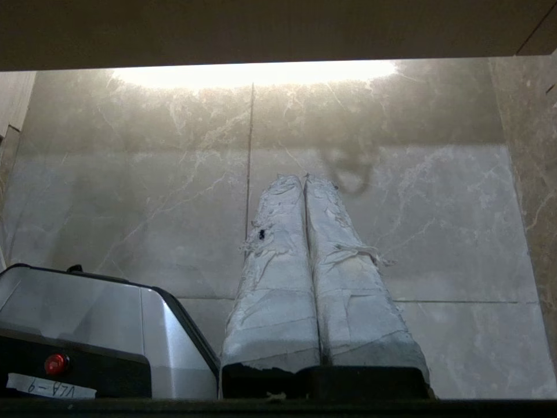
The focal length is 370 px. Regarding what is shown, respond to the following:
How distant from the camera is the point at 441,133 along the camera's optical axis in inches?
33.42

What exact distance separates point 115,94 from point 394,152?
0.691 m

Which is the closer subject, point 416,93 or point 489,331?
point 489,331

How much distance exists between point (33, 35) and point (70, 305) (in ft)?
1.512

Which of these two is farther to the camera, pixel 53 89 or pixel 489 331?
pixel 53 89

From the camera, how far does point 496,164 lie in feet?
2.681

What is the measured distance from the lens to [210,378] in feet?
1.614

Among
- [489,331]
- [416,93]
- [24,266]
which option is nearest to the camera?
[24,266]

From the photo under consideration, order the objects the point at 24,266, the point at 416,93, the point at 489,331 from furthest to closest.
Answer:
the point at 416,93, the point at 489,331, the point at 24,266

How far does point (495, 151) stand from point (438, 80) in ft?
0.701

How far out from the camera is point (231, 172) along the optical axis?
0.839m

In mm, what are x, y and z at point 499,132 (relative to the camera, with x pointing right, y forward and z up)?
(491, 844, 170)

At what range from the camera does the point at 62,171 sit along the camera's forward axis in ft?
2.826

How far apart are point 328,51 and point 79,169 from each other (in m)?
0.616

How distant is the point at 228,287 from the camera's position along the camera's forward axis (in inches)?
29.73

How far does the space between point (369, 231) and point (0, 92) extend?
0.884 meters

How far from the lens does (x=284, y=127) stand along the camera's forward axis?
871 mm

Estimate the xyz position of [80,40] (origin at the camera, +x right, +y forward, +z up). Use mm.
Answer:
(-340, 631, 288)

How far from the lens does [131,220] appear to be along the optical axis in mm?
811

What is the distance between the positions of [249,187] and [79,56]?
406 millimetres

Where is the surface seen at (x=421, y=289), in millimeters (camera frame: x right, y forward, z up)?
(278, 736, -158)

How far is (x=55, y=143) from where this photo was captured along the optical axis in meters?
0.887

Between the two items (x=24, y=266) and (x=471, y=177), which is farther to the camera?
(x=471, y=177)
